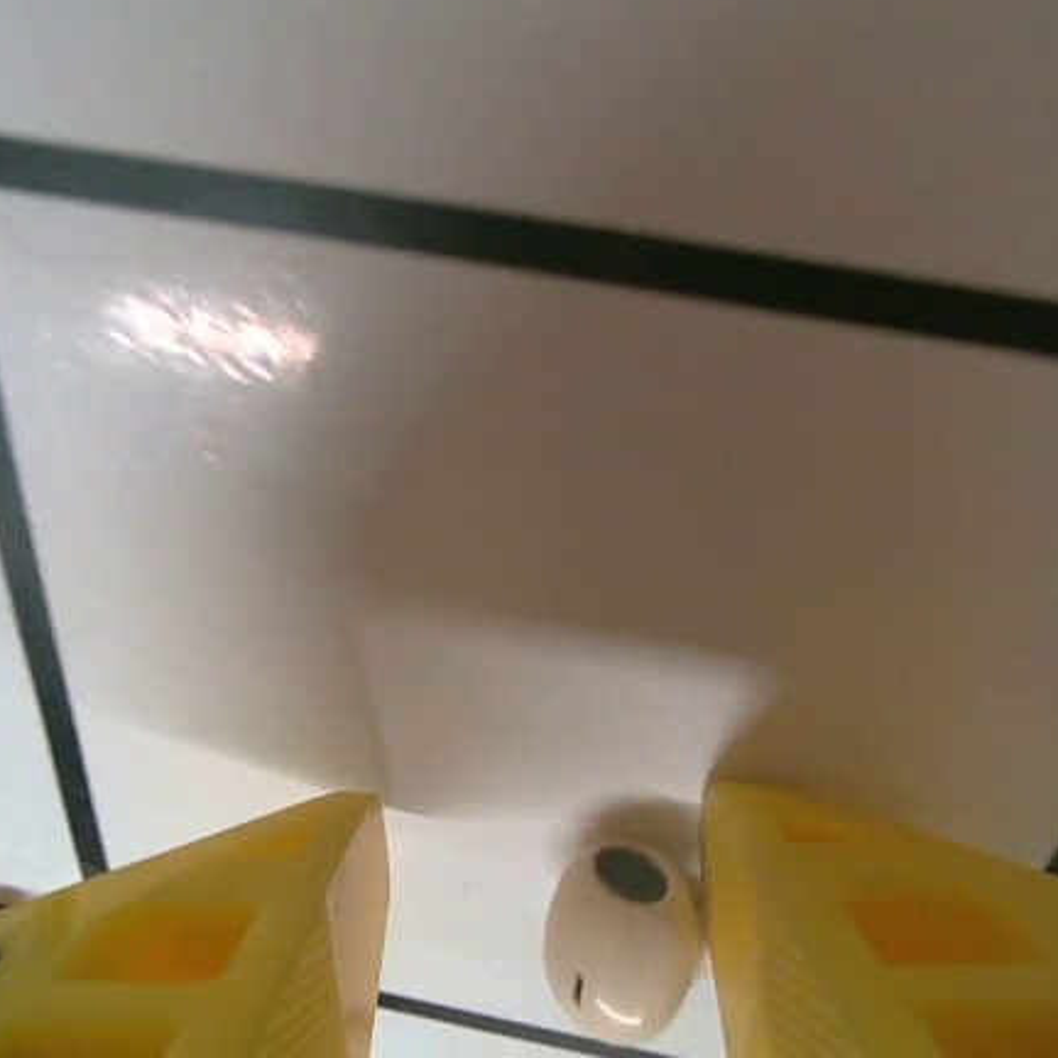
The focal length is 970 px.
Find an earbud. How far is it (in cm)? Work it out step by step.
Location: (623, 936)
Edges: (544, 944), (699, 944)
Size in the image = 699 − 544 = 155 px
Actual size ≈ 1.5 cm
Depth = focal length × actual size / size in the image = 970 × 1.5 / 155 = 9.4 cm
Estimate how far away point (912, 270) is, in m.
0.061
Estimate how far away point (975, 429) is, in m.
0.066
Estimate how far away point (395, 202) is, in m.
0.064
